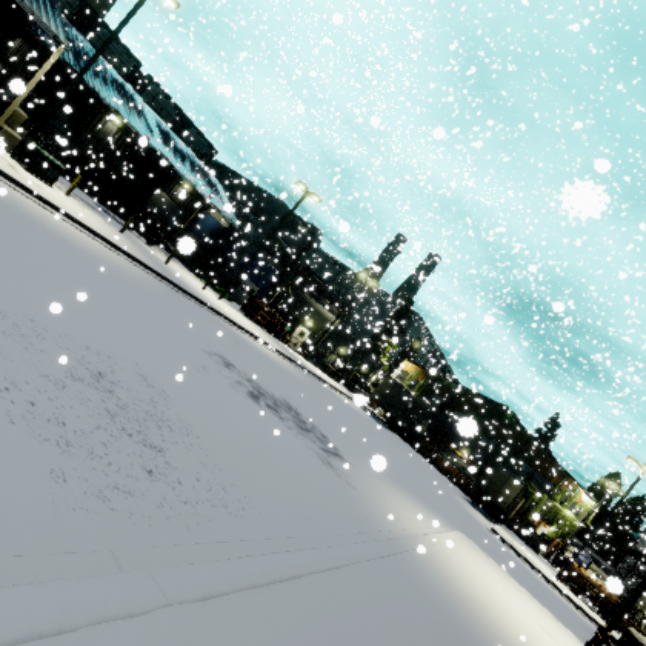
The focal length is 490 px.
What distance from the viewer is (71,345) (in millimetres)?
7707

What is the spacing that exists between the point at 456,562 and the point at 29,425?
13.4 meters

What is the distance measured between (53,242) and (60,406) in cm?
896

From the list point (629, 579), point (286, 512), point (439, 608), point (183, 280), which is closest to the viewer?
point (286, 512)

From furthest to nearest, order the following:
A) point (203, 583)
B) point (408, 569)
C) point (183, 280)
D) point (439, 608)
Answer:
point (183, 280)
point (408, 569)
point (439, 608)
point (203, 583)

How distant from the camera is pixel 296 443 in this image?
14095 mm

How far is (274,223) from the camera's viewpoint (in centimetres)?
4509

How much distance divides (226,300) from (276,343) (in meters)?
7.01

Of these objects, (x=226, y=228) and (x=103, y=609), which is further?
(x=226, y=228)

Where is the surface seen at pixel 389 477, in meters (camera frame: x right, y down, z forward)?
(2.72, 6.56, 22.28)

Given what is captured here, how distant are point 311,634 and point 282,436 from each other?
8.31 m

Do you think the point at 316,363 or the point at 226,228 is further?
the point at 316,363

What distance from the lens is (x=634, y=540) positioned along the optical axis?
8062 cm

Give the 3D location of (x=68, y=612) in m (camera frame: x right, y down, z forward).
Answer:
(-1.64, 1.85, 3.12)

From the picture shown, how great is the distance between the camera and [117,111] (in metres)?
30.0

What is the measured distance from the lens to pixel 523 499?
53086mm

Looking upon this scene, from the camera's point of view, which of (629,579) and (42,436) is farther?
(629,579)

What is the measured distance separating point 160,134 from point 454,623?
122 feet

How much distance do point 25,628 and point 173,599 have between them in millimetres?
1414

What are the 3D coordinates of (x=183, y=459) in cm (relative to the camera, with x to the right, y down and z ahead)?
(-211, 202, 733)

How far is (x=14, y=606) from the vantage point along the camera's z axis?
284cm

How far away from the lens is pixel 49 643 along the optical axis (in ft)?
9.46

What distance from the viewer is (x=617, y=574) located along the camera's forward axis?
202ft
